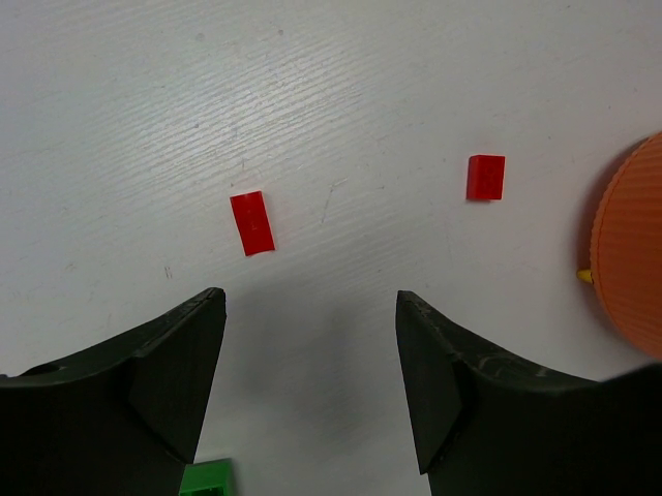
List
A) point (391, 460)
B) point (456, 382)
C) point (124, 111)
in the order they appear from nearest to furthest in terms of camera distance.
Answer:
1. point (456, 382)
2. point (124, 111)
3. point (391, 460)

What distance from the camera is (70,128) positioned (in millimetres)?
200

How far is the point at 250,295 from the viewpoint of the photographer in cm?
22.2

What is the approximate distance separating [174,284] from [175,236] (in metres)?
0.026

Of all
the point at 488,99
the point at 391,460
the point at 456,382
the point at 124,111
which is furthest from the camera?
the point at 391,460

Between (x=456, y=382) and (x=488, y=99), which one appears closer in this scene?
(x=456, y=382)

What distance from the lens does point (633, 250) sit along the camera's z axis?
193 mm

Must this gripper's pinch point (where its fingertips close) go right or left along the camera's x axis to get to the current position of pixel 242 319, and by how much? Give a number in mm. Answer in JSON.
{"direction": "left", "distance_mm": 39}

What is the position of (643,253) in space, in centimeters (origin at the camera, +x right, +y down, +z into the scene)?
(15.0, 0.1, 18.7)

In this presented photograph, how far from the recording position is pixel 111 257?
8.27 inches

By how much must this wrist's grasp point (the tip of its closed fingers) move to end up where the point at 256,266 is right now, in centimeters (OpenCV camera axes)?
(-3.1, -0.9, 7.1)

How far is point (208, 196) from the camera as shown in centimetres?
21.2

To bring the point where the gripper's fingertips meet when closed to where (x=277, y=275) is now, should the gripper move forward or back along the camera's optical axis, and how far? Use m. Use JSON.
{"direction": "forward", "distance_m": 0.073}

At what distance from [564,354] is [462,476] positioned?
0.214 m

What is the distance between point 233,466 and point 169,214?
148 millimetres

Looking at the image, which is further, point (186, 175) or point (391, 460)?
point (391, 460)

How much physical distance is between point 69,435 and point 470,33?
246mm

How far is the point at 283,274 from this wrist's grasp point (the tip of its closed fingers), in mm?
75

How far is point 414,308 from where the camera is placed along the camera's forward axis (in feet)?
0.395

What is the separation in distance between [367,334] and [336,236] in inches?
2.34

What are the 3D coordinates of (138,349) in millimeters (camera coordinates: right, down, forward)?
(-40, 21, 88)

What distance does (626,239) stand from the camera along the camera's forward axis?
0.648 feet

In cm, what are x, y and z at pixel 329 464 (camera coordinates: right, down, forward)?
(0.4, 12.7, 24.1)

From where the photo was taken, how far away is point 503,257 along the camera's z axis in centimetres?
23.7

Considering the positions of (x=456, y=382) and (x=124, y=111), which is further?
(x=124, y=111)

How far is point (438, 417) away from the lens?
0.092 m

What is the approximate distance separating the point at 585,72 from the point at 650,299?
13.1 centimetres
